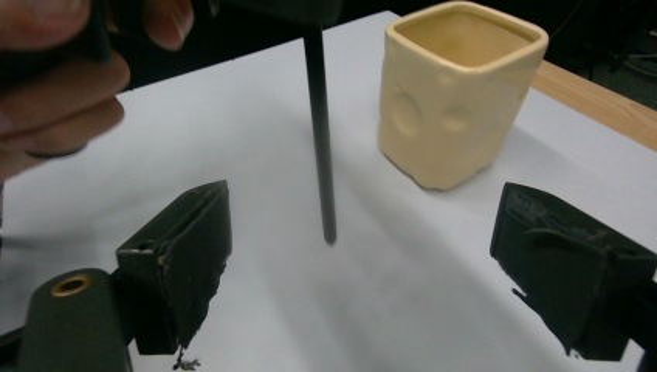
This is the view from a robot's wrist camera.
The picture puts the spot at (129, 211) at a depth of 28 cm.
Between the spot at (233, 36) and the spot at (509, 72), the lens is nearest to the spot at (509, 72).
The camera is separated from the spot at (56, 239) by 26 cm.
